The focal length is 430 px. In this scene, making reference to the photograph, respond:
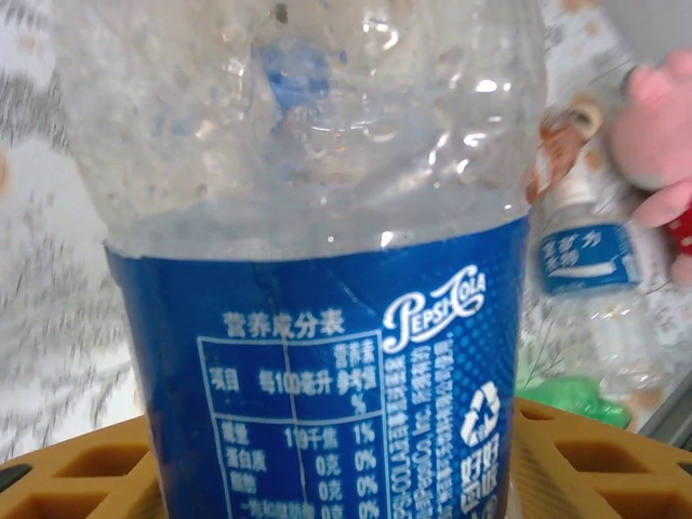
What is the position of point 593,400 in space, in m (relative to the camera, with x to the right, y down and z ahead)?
(0.163, 0.091, 0.274)

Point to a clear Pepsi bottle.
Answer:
[324,324]

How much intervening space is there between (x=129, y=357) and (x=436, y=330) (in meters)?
0.243

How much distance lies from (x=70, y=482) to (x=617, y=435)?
0.085m

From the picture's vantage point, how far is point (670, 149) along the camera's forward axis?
36.0cm

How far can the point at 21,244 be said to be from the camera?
23.3 cm

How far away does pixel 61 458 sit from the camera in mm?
66

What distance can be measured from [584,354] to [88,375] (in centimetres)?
35.6

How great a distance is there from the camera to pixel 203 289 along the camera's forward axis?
1.33 inches

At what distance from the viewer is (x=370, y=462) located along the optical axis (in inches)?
1.39

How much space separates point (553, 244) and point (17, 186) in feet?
1.170

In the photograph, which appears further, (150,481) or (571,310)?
(571,310)

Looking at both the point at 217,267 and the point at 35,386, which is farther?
the point at 35,386

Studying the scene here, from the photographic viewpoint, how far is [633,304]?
0.316 m

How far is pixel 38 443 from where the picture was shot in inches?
8.37

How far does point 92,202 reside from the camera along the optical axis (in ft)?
0.824

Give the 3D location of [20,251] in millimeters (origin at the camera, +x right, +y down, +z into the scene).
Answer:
(-177, -5, 232)

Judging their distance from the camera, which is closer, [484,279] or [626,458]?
[484,279]
